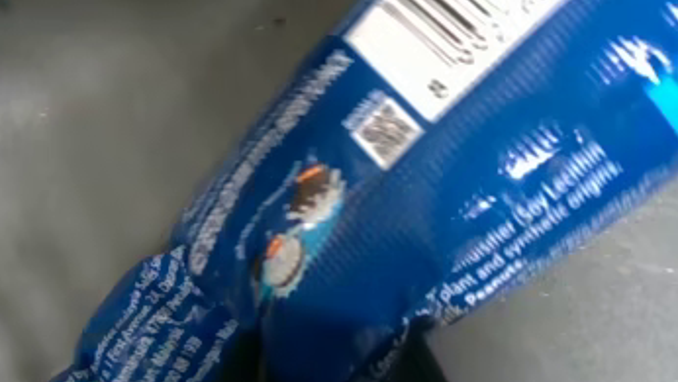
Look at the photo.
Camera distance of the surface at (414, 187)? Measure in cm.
Around 7.0 centimetres
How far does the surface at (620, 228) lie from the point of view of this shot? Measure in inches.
Around 4.1 inches
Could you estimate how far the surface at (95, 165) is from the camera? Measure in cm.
Around 11.1 centimetres
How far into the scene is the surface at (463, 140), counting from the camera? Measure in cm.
Around 6.8 centimetres
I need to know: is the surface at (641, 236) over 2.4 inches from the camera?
Yep
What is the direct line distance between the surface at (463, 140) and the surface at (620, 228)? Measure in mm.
Around 49 millimetres
